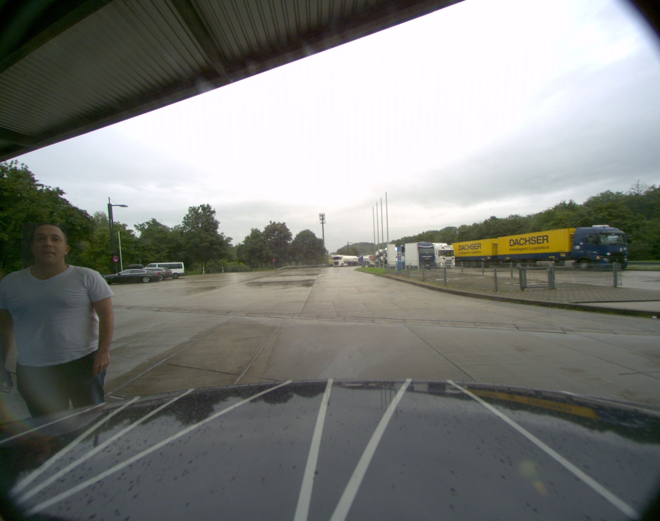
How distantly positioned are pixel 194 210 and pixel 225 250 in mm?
10043

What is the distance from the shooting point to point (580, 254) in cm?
2077

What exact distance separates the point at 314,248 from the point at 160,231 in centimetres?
3537

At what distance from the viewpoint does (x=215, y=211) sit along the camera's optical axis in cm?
4489

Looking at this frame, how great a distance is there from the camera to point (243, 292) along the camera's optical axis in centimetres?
1346

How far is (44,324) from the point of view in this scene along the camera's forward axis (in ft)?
4.83

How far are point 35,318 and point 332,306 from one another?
7.30m

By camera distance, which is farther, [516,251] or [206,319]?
[516,251]

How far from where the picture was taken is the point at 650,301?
22.8ft

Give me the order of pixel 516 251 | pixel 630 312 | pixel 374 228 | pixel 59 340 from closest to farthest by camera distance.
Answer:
1. pixel 59 340
2. pixel 630 312
3. pixel 516 251
4. pixel 374 228

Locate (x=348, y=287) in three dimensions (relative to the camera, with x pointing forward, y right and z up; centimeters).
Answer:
(1404, 106, -149)

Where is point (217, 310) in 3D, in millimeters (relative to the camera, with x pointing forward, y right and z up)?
(8250, -4059, -1700)

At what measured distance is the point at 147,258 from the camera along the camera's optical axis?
36852 mm

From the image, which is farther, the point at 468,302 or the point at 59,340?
the point at 468,302

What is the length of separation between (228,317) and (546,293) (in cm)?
1124

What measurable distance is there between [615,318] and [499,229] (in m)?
51.6

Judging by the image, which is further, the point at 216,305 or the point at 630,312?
the point at 216,305

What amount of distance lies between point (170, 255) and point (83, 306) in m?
47.8

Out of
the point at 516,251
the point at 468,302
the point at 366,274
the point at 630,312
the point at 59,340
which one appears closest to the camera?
the point at 59,340

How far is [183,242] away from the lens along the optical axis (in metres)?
40.2

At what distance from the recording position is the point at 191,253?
136ft

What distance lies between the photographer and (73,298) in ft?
5.24

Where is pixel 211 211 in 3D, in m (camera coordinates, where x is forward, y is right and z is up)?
(44.06, -22.81, 9.74)
